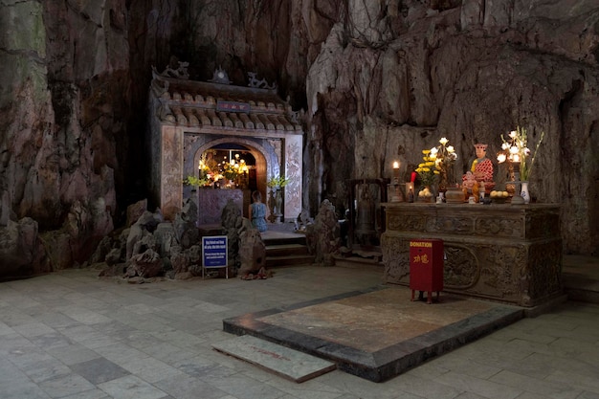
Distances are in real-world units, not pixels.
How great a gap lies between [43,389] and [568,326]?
598 cm

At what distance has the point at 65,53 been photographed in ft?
42.0

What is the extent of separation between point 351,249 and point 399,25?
832 cm

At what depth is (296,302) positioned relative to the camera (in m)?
7.35

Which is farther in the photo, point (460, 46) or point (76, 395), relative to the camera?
point (460, 46)

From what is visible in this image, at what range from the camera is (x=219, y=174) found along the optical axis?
1873cm

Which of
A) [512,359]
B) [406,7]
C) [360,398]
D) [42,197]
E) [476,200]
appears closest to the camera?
[360,398]

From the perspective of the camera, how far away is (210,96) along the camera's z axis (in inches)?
659

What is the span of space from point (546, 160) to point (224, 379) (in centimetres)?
1000

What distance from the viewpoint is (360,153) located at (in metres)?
15.2

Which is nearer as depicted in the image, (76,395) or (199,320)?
(76,395)

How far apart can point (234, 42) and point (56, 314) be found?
1693cm

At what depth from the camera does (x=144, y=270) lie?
9.41m

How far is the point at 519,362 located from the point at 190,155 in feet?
43.2

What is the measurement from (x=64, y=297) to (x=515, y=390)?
22.8ft

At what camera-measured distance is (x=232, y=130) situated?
1653 centimetres

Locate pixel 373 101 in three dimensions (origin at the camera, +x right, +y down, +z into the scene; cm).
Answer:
(246, -324, 1533)

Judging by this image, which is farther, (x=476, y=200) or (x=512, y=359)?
(x=476, y=200)

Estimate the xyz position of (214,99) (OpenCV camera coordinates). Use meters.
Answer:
(-3.06, -3.59, 16.67)

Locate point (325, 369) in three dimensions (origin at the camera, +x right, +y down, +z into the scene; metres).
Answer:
(0.25, 1.60, 4.35)

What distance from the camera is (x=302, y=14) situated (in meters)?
18.8

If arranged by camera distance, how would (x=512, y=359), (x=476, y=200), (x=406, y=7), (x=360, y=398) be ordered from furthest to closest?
1. (x=406, y=7)
2. (x=476, y=200)
3. (x=512, y=359)
4. (x=360, y=398)

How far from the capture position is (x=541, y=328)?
5.84 meters
